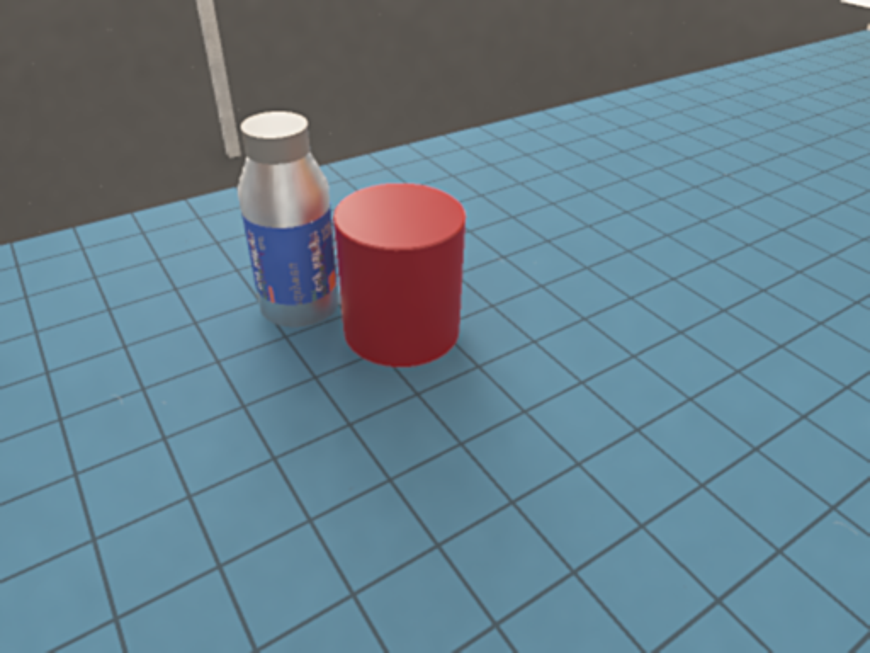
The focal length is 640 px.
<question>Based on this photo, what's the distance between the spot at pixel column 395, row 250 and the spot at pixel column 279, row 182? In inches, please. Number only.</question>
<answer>2.7</answer>
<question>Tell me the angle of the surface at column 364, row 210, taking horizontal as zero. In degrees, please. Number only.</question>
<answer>0</answer>
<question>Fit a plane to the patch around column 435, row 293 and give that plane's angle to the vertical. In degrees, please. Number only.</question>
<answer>0</answer>
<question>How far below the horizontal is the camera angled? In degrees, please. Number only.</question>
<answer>39</answer>
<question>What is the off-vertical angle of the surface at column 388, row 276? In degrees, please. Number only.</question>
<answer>0</answer>
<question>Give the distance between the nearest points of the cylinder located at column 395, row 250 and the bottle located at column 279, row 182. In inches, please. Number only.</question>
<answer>0.4</answer>
